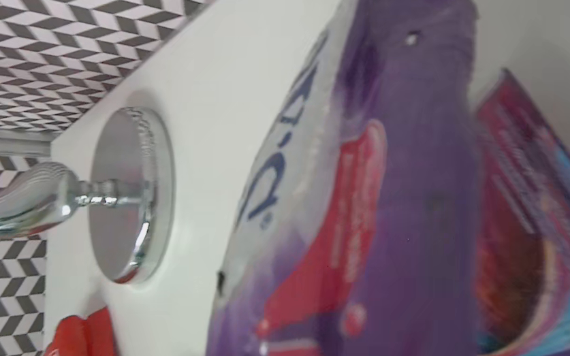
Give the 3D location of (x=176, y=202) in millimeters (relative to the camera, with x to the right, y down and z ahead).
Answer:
(-85, 17, 351)

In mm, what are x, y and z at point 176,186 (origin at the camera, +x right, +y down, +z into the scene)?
(-86, 6, 353)

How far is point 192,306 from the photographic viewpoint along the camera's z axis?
1.083ft

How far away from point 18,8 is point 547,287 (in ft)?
1.228

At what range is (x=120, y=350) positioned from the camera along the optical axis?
1.358 ft

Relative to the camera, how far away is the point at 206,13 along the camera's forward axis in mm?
323

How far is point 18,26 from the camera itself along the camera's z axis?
0.356 metres

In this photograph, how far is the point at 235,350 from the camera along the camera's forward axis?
0.252ft

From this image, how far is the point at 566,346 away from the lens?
14.1 cm

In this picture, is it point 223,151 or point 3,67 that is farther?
point 3,67

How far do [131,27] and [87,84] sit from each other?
5.89 inches

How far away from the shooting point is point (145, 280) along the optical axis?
385mm

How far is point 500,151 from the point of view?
0.156 metres

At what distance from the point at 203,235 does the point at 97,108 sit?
10.42 inches

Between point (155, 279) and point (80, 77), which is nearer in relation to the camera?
point (155, 279)

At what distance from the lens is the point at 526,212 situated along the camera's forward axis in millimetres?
148

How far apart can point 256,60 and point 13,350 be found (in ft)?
2.010

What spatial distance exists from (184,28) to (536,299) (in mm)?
290

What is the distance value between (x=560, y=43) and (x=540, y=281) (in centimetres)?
7.7

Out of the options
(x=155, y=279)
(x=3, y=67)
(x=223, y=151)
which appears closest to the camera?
(x=223, y=151)

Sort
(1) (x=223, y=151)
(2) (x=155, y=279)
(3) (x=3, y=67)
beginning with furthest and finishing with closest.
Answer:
1. (3) (x=3, y=67)
2. (2) (x=155, y=279)
3. (1) (x=223, y=151)

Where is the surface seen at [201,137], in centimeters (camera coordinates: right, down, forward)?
(-6.2, -2.8, 33.2)
